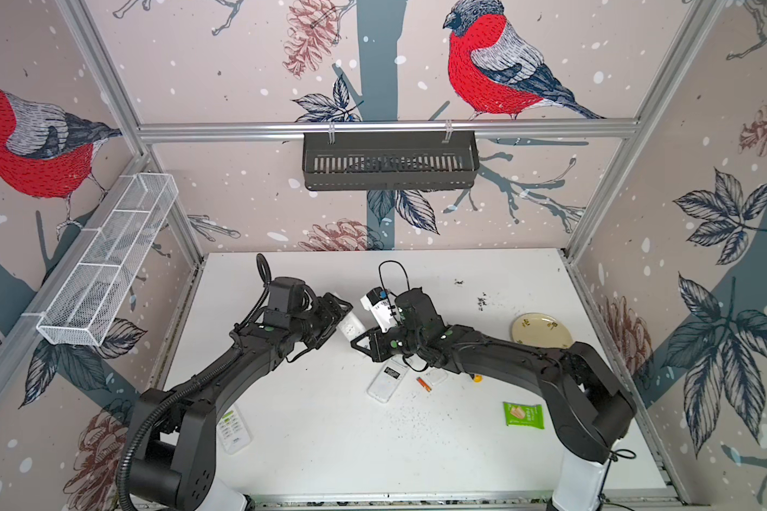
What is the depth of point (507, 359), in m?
0.581
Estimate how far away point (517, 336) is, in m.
1.018
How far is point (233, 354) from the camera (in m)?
0.585
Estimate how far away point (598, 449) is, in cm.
48.0
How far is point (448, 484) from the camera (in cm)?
80.7
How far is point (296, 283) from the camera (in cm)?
71.8
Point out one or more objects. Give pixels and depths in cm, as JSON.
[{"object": "green snack packet", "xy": [528, 415], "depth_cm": 88.4}]
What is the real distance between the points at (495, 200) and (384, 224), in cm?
32.7
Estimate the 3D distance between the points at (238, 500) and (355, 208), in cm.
79.4
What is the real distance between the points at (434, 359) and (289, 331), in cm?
25.9
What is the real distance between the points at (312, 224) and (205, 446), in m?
0.826
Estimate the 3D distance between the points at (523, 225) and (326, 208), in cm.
60.0
